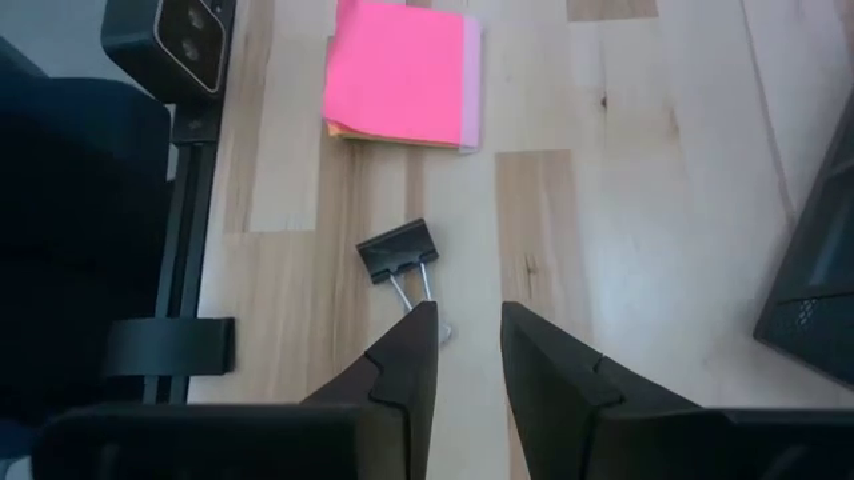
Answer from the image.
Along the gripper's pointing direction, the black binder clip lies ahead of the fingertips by 3 in.
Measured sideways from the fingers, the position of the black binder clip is 1 in to the left.
